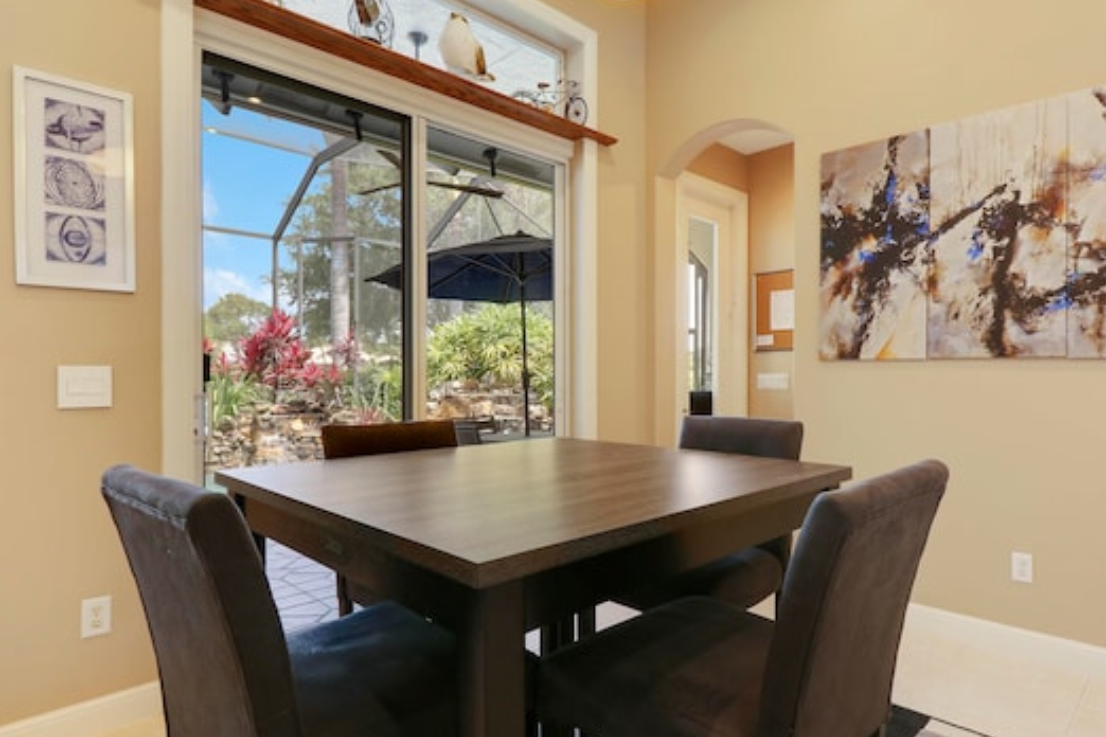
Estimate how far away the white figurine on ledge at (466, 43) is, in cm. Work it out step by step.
Endpoints: (451, 12), (486, 82)
True size ≈ 37.5 cm
Size in the image = √((486 - 451)² + (82 - 12)²) = 78 px
Focal length ≈ 640 px
Distance = focal length × true size / size in the image = 640 × 37.5 / 78 = 307.7 cm
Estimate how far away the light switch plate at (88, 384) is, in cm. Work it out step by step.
Endpoints: (56, 387), (113, 387)
True size ≈ 17.7 cm
Size in the image = 113 - 56 = 57 px
Distance = focal length × true size / size in the image = 640 × 17.7 / 57 = 198.7 cm
